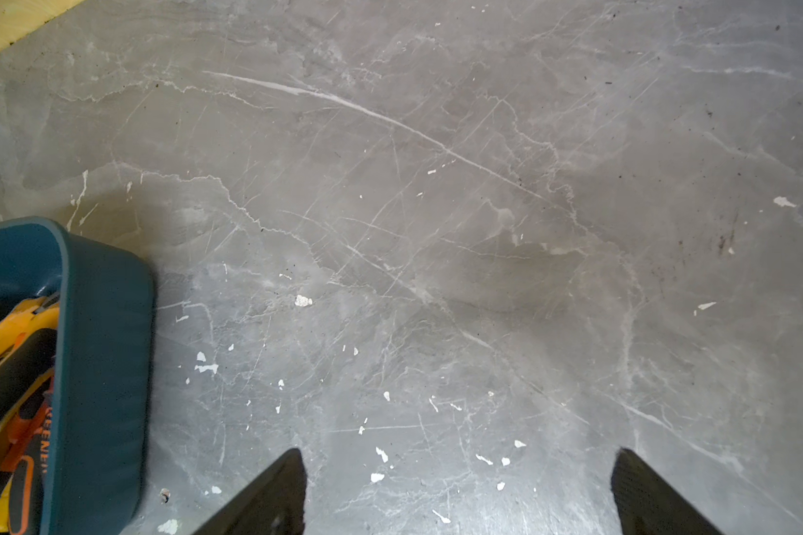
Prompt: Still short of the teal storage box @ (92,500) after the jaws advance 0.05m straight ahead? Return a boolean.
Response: true

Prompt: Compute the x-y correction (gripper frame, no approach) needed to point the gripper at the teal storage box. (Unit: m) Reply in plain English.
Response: 0.25m left and 0.14m down.

